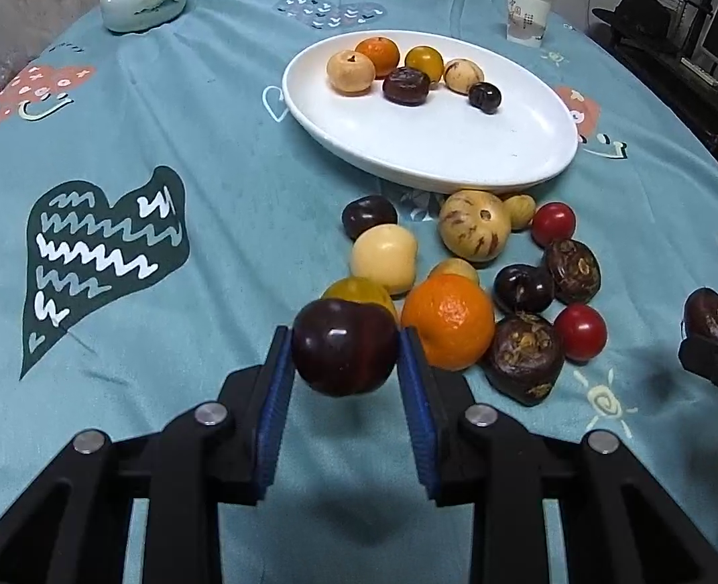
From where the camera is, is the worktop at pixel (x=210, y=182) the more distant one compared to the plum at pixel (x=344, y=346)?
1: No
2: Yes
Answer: 2
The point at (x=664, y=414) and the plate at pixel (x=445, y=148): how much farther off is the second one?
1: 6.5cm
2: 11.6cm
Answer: 2
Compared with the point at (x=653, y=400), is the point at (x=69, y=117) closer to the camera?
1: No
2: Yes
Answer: 1
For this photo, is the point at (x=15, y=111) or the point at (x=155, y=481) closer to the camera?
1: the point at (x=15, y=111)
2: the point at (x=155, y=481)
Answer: 2
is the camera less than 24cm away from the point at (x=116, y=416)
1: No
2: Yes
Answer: 2
